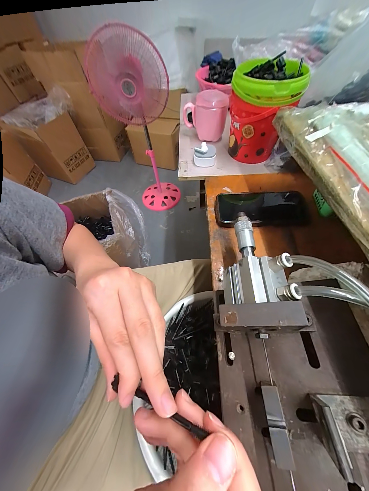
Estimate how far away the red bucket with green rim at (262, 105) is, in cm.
37.4
